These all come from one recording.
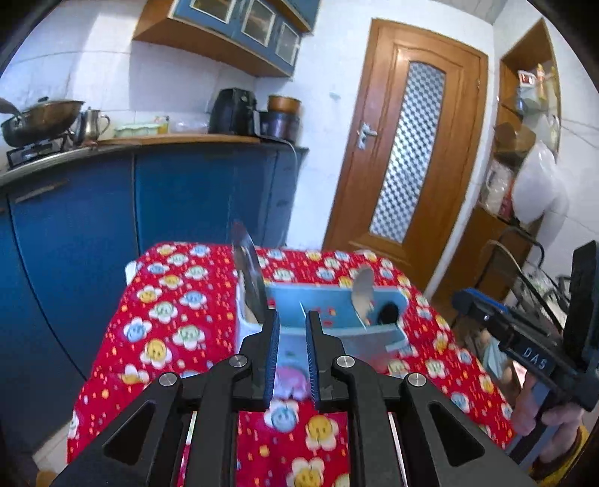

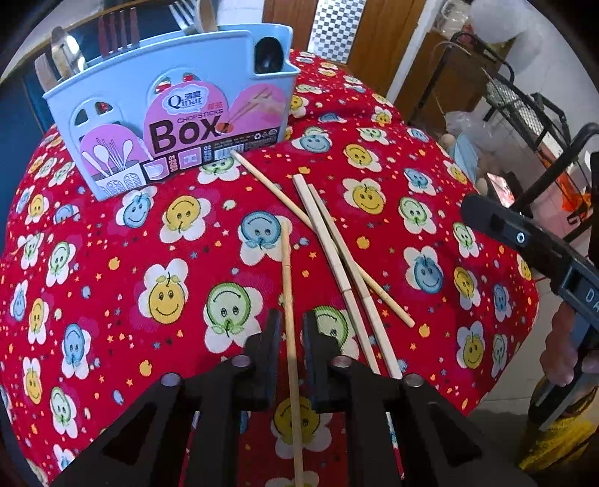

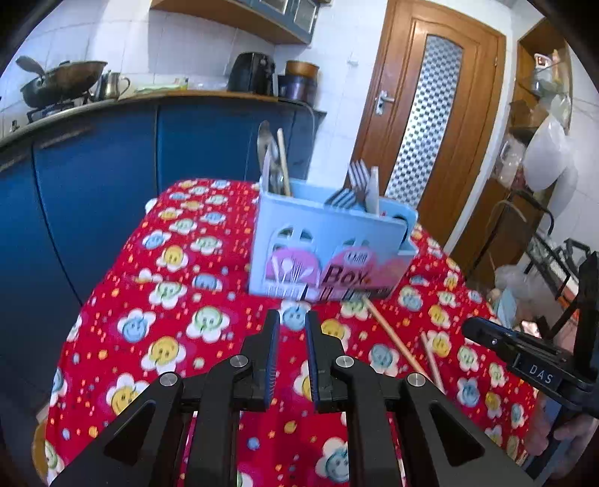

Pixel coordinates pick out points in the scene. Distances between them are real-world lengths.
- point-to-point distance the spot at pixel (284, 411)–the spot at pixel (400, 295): 0.24 m
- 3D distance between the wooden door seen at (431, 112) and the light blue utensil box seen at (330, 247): 1.50 m
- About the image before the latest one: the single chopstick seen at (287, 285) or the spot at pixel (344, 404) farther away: The single chopstick seen at (287, 285)
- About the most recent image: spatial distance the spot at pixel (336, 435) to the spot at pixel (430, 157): 1.59 m
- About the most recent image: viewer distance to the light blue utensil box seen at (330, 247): 0.21 m
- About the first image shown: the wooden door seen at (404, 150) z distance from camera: 1.25 m
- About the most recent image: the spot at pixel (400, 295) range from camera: 0.31 m
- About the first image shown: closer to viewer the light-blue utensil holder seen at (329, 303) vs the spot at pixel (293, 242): The light-blue utensil holder seen at (329, 303)
